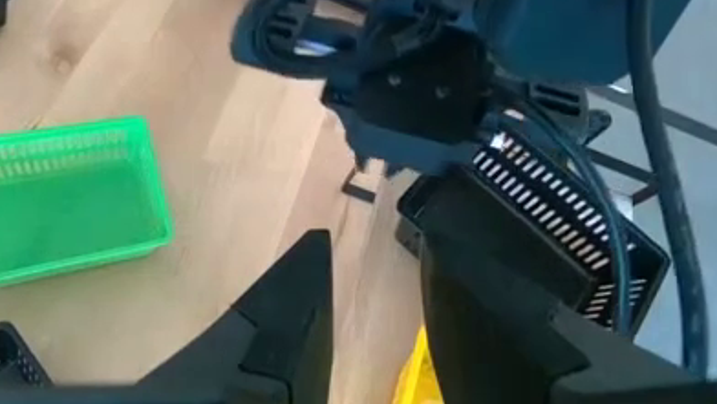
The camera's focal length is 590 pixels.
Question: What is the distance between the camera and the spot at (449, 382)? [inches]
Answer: 3.6 inches

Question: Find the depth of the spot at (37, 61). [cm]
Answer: 53.1 centimetres

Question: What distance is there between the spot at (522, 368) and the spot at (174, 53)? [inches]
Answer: 22.6 inches

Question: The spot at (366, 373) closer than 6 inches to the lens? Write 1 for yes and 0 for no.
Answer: 0

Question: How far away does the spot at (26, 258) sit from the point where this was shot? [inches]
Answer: 18.1 inches

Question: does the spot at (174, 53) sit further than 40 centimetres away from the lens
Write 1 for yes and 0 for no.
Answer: 1

